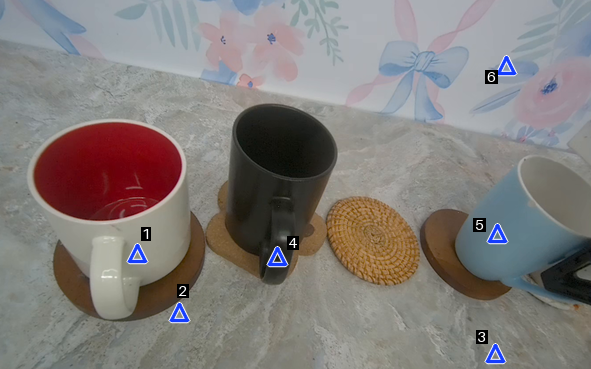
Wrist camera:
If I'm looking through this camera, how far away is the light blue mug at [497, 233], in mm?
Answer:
Maybe 265 mm.
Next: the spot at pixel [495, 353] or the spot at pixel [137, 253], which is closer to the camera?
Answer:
Should be the spot at pixel [137, 253].
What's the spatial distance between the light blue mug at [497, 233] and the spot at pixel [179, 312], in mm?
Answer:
Around 283 mm, point to point.
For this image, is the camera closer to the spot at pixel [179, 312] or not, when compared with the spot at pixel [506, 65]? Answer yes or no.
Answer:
yes
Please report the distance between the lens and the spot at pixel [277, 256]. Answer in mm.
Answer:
I'd say 196 mm.
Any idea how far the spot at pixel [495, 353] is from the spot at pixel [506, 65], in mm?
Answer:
About 440 mm.
